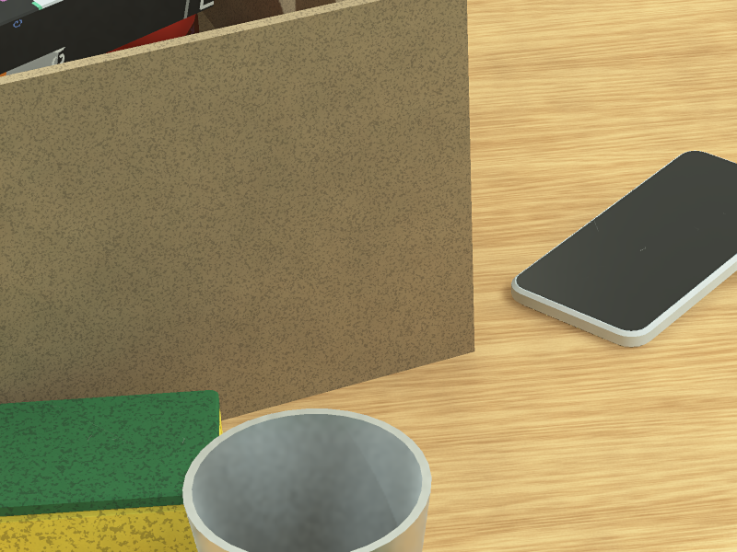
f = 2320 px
Between the spot at x=356, y=183 and the spot at x=647, y=189, the one closer to the camera is the spot at x=356, y=183.
By my estimate, the phone at x=642, y=255 is 99.8 centimetres from the camera.
Measured from the camera, the spot at x=424, y=442 is 90.9 centimetres away.
The spot at x=572, y=322 and the phone at x=642, y=255 are 5.3 centimetres apart.
The depth of the spot at x=483, y=3 is 121.9 centimetres.
